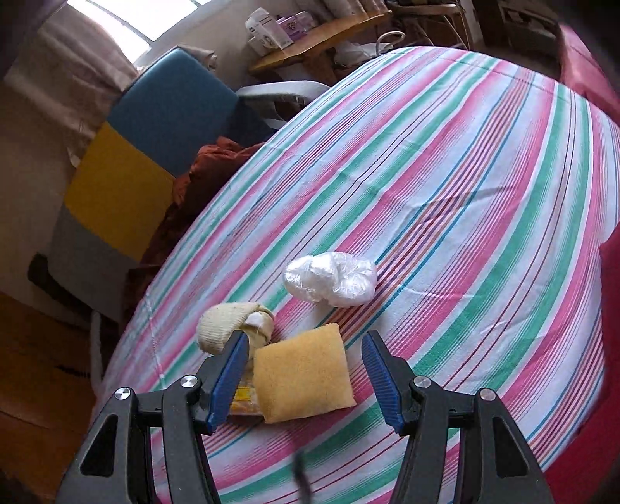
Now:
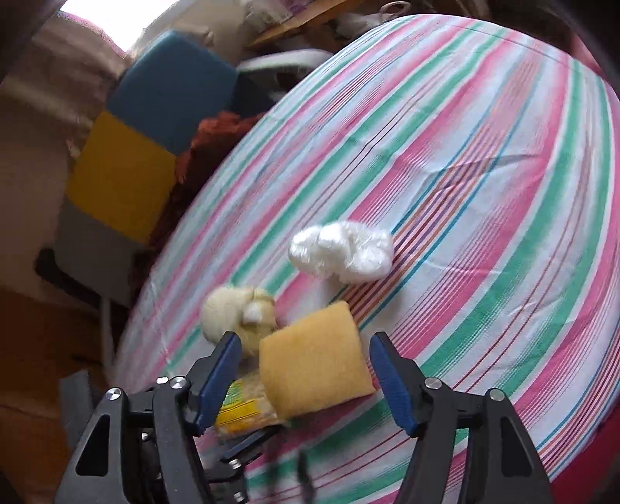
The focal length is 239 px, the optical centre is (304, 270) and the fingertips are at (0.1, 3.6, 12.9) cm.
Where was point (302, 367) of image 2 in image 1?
[294, 379]
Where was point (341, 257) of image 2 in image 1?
[330, 283]
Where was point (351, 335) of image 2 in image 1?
[339, 353]
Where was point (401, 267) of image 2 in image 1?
[383, 293]
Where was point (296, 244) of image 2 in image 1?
[290, 271]
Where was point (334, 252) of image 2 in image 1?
[324, 279]
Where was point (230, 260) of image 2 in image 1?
[225, 283]
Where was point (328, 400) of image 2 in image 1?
[318, 409]
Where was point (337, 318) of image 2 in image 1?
[327, 337]
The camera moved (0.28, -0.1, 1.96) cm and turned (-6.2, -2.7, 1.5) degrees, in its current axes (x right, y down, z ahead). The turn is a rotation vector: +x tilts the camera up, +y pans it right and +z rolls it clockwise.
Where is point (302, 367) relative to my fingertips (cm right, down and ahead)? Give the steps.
Same point in image 1: (294, 379)
Lens distortion: too large to triangulate
Estimated depth ≈ 13.0 cm
Right of the camera ≈ -0.1 cm
Down from the camera ≈ 5.6 cm
From the fingertips = (right, down, depth) − fingertips = (-0.1, 5.6, 13.0) − (0.1, 3.6, 12.9) = (-0.2, 2.0, 0.1) cm
Would the fingertips close on that exact spot? no
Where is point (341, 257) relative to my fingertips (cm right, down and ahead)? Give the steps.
Same point in image 1: (330, 283)
Lens distortion: small
With the camera's turn undone = (330, 283) rotated by (6.2, 2.7, -1.5) degrees = (341, 256)
Disparity in y = 256 − 257 = -1 px, too small to triangulate
Estimated depth ≈ 14.1 cm
Right of the camera = (x − centre x) × depth ÷ focal length = (341 − 304) × 14.1 ÷ 239 = 2.2 cm
Down from the camera = (y − centre y) × depth ÷ focal length = (257 − 270) × 14.1 ÷ 239 = -0.8 cm
From the fingertips = (right, down, depth) − fingertips = (2.2, -0.8, 14.1) − (0.1, 3.6, 12.9) = (2.1, -4.4, 1.2) cm
Would the fingertips close on that exact spot? no
